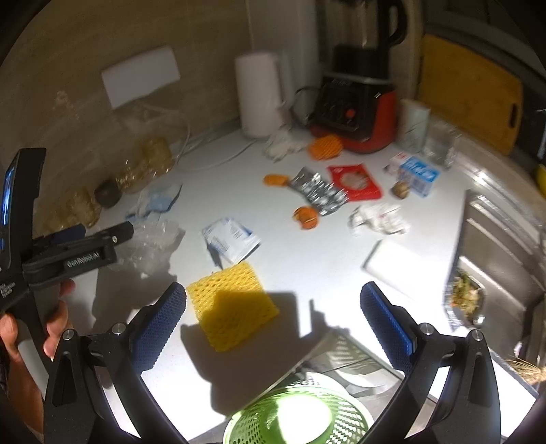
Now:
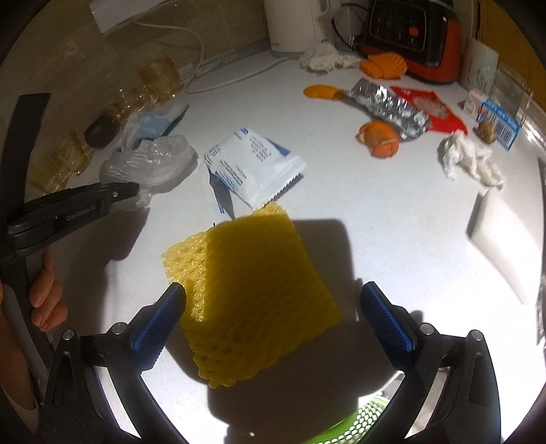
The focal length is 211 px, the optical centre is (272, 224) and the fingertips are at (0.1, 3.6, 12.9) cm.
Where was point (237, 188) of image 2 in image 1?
[224, 253]
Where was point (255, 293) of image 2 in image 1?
[237, 303]
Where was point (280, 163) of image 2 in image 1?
[247, 239]
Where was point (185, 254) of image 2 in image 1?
[197, 288]
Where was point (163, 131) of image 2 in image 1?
[168, 206]
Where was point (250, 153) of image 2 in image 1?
[230, 233]
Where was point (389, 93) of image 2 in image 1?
[321, 177]
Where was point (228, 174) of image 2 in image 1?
[219, 245]
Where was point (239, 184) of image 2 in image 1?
[225, 251]
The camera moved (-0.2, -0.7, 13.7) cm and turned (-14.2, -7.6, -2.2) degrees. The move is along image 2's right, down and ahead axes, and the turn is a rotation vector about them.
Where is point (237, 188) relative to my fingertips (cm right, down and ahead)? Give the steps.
Same point in image 1: (224, 253)
Lens distortion: too large to triangulate
Depth by eye ≈ 15.6 cm
Right of the camera = (x − centre x) × depth / focal length = (237 − 272) × 15.6 / 211 = -2.6 cm
Down from the camera = (y − centre y) × depth / focal length = (188 − 224) × 15.6 / 211 = -2.7 cm
From the fingertips = (right, down, depth) − fingertips = (-2.6, -2.7, 15.6) − (0.1, 3.6, 12.9) = (-2.7, -6.3, 2.7) cm
Between the fingers? no
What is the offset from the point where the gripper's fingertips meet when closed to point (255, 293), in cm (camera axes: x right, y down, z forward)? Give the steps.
Same point in image 1: (237, 303)
Lens distortion: too large to triangulate
Depth by eye ≈ 11.1 cm
Right of the camera ≈ -0.9 cm
Down from the camera ≈ 3.8 cm
From the fingertips = (right, down, depth) − fingertips = (-0.9, 3.8, 11.1) − (0.1, 3.6, 12.9) = (-1.0, 0.2, -1.8) cm
Between the fingers? yes
